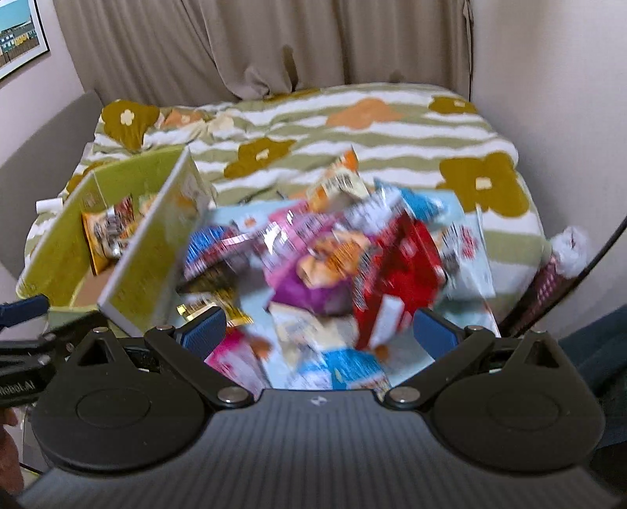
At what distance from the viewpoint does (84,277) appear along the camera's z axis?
42.0 cm

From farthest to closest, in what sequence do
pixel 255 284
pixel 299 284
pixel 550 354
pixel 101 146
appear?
pixel 101 146 → pixel 255 284 → pixel 299 284 → pixel 550 354

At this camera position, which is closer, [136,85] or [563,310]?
[563,310]

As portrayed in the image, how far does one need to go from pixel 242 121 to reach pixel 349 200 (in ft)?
3.12

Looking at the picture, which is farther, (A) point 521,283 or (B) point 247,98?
(B) point 247,98

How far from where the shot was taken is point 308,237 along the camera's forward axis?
0.35 m

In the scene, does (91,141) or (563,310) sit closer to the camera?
(563,310)

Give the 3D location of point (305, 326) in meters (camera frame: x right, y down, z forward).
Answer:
(-0.011, 0.082, 0.276)

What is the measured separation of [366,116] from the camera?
38.97 inches

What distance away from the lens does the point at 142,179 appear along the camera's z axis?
0.47 metres

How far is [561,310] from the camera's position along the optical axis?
685 millimetres

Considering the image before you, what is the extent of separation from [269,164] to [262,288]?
60.2cm

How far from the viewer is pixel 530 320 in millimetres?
707

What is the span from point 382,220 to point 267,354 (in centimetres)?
20.8

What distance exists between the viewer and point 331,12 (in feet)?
3.43

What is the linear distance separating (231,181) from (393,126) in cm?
57.7

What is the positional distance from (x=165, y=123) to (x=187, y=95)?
388mm

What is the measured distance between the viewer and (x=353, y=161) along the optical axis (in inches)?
15.50

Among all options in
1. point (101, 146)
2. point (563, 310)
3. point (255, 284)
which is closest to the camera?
point (255, 284)

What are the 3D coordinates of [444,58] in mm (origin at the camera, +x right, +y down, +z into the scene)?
(648, -932, 1156)

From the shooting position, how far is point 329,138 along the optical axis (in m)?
0.92

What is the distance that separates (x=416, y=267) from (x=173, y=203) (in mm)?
331

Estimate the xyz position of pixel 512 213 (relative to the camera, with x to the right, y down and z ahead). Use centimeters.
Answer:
(48.5, -7.3, 60.3)
